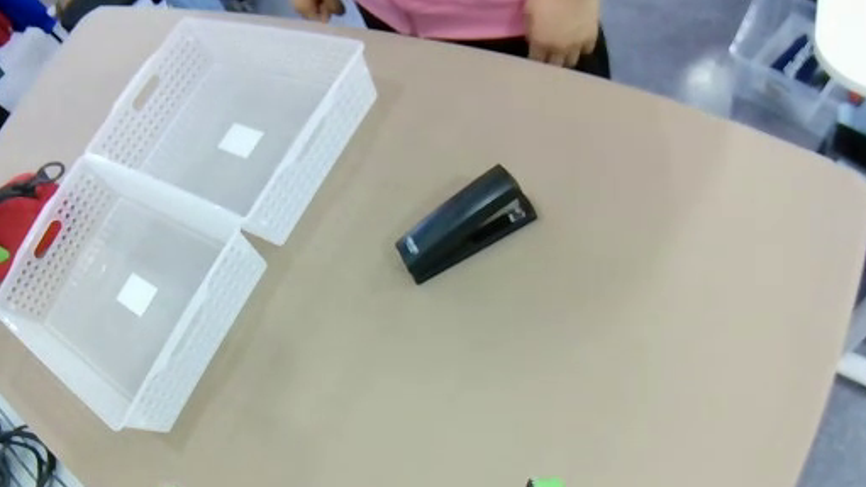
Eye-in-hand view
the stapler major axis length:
111 mm
